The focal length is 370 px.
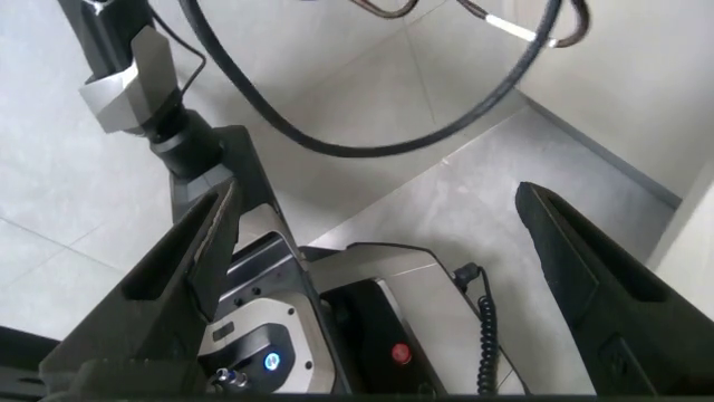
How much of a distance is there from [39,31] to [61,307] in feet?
2.245

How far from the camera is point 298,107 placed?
2.357 feet

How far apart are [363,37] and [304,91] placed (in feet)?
0.480

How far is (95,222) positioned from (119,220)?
46 mm

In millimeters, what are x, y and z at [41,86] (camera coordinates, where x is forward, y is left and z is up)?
(566, 498, 181)

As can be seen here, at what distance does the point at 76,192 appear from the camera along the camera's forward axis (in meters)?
0.705

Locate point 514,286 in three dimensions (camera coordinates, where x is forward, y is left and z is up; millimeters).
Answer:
(759, -326, -177)

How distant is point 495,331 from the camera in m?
0.634

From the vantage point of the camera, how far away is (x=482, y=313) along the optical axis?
0.661 meters

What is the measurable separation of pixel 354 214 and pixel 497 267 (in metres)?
0.426

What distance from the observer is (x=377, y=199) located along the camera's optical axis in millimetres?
1045

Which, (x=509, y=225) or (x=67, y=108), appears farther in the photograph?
(x=509, y=225)

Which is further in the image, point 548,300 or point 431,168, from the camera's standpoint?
point 431,168

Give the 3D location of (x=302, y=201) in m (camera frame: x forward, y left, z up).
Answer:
(0.972, 0.147, -0.001)

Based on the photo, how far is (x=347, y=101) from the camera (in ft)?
2.432

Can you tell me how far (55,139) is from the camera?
627 mm

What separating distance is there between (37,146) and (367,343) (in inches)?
26.80

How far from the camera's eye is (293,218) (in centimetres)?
101.3

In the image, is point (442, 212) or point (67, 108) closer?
point (67, 108)

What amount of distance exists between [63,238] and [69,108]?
1.041ft

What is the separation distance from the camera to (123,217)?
0.776m
